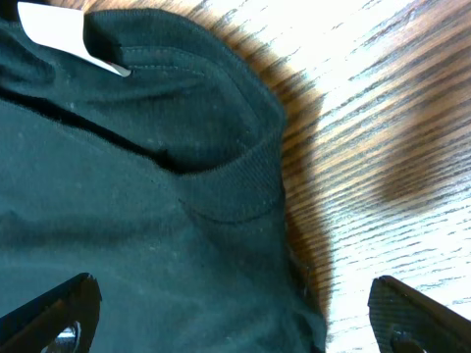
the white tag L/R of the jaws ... left
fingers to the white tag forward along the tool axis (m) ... 0.063
